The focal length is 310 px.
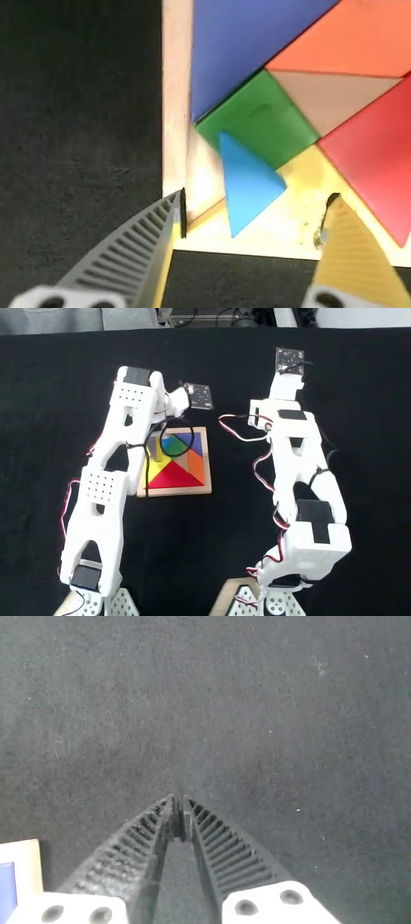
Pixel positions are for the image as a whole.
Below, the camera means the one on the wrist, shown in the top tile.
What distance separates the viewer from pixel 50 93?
0.121 metres

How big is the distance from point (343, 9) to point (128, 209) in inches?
4.61

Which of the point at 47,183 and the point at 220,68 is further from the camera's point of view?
the point at 47,183

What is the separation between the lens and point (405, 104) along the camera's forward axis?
0.113m

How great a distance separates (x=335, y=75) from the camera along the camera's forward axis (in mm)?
110

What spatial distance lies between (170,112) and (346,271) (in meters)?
0.078

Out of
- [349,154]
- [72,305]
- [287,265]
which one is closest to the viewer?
[72,305]

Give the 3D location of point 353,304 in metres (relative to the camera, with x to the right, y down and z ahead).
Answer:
(0.034, 0.034, 0.070)

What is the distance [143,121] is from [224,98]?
0.116 ft

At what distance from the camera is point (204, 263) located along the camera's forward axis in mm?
154

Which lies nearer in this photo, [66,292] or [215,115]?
[66,292]

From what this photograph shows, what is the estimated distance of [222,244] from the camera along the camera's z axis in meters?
0.140

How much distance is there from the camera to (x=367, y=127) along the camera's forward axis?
117 millimetres

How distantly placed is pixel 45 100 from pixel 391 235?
0.515 feet

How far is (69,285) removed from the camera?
3.03 inches

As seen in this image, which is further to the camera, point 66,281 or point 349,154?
point 349,154

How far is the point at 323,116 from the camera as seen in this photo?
0.117m

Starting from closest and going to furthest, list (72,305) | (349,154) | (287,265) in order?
(72,305)
(349,154)
(287,265)

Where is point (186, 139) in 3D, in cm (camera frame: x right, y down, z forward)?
(-0.8, -0.6, 12.2)

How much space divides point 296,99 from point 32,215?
13.2 centimetres

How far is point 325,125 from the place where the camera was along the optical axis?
118mm

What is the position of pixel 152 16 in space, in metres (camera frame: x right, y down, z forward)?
(-0.019, -0.049, 0.109)
